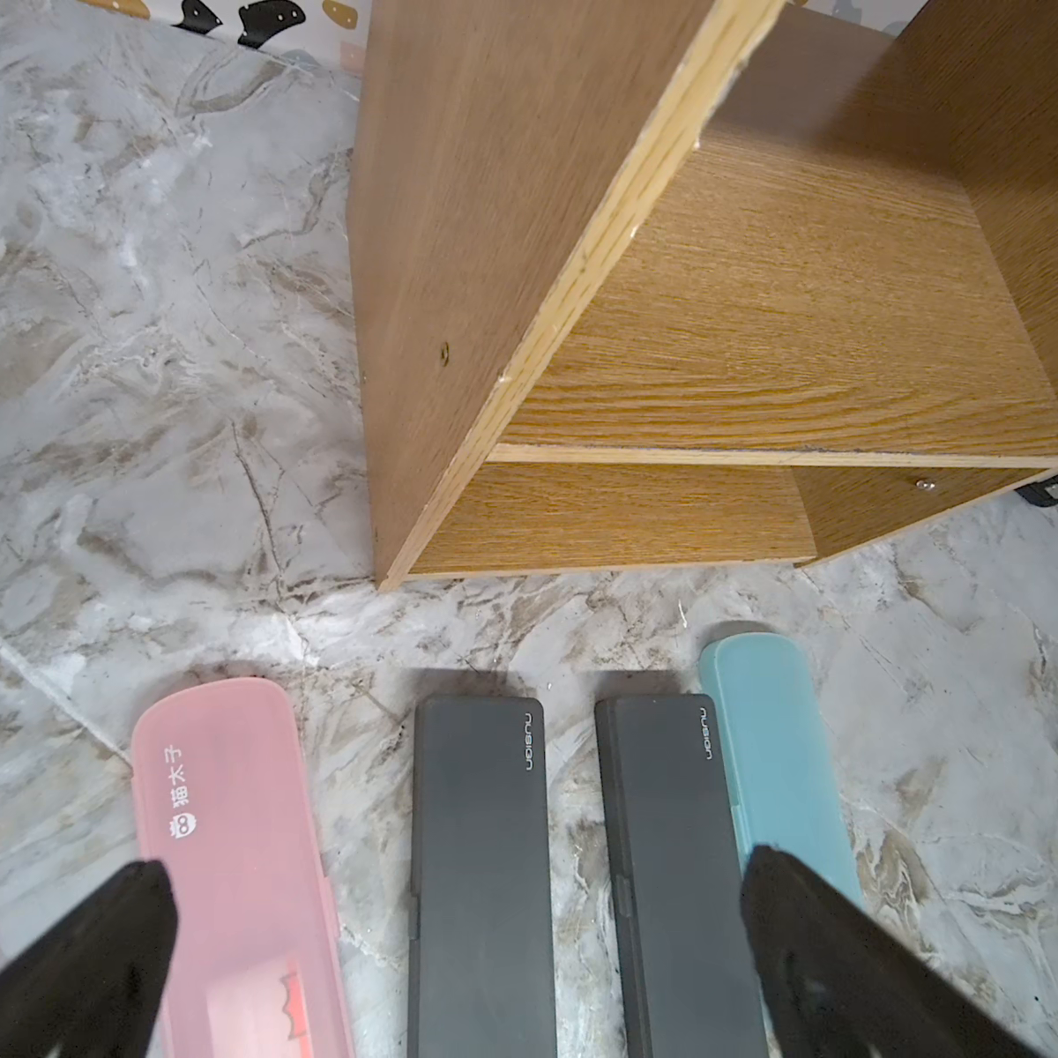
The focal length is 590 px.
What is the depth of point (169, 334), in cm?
35.2
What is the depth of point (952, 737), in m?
0.431
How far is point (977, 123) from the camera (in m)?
0.312
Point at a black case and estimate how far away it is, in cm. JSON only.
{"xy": [483, 994], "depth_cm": 27.5}
